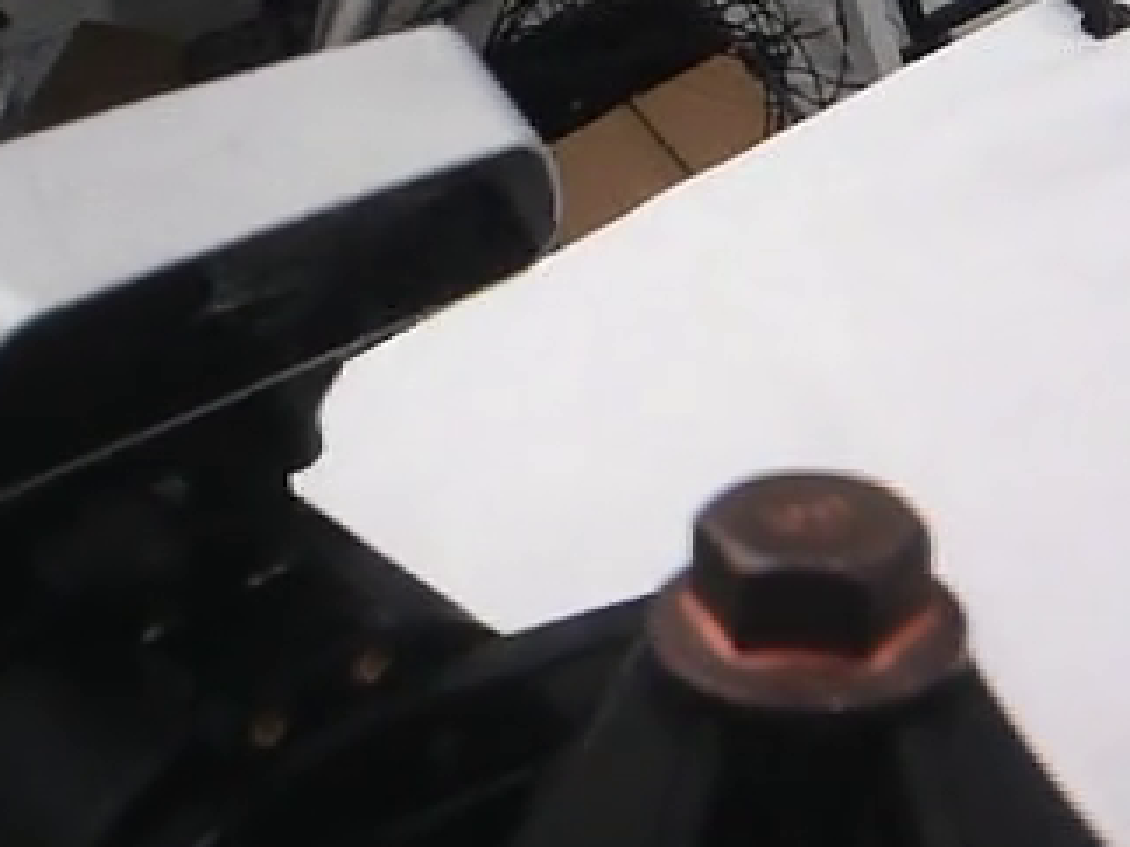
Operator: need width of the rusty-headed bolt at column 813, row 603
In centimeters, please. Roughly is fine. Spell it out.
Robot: Two centimetres.
